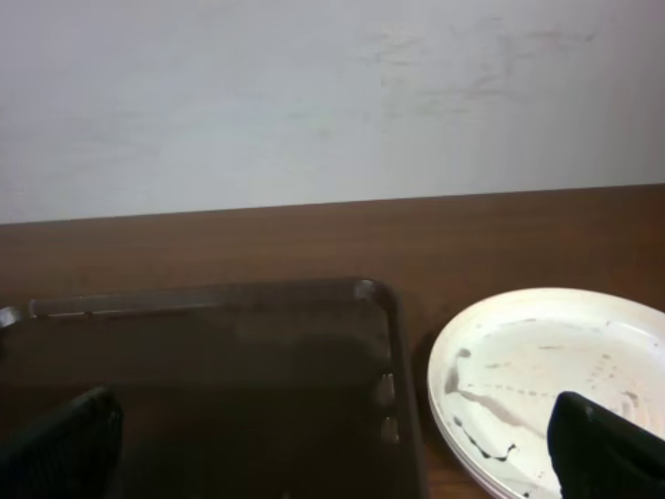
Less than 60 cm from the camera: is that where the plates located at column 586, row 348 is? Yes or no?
Yes
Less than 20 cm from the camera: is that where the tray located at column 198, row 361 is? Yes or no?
No
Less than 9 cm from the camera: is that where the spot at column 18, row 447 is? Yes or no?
Yes
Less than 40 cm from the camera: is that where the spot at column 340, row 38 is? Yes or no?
No
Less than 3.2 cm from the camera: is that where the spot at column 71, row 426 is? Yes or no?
No
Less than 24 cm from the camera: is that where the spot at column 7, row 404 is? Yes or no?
No
